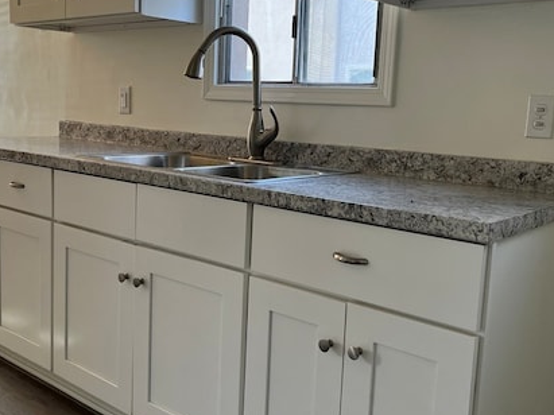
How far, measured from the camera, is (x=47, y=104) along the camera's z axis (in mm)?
3205

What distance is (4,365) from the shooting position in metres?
2.53

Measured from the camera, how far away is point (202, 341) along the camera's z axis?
1701 mm

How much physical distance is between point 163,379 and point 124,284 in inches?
11.6

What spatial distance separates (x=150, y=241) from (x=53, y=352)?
2.28 ft

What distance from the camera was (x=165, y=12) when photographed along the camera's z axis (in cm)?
234

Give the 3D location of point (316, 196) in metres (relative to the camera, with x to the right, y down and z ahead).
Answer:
(0.09, -0.03, 1.43)

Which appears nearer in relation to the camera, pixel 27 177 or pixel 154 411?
pixel 154 411

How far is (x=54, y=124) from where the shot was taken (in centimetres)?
317

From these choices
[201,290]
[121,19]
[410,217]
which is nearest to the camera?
[410,217]

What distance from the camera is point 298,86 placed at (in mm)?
2192

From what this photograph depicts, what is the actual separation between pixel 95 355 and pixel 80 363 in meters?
0.10

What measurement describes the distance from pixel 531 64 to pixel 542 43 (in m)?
0.06

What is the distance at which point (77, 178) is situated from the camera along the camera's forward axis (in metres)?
2.02

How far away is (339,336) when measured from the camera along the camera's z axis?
1.42 metres

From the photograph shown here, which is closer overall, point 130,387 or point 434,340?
point 434,340

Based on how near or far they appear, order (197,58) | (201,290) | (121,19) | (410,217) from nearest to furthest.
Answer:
(410,217), (201,290), (197,58), (121,19)

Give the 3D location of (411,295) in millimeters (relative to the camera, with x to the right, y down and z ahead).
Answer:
(265, 174, 1294)

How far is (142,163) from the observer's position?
90.3 inches

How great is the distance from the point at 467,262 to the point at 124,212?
103cm

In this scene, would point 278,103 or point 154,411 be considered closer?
point 154,411

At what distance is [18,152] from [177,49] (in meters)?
0.75

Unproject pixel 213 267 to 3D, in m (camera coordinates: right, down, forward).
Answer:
(-0.16, 0.15, 1.65)
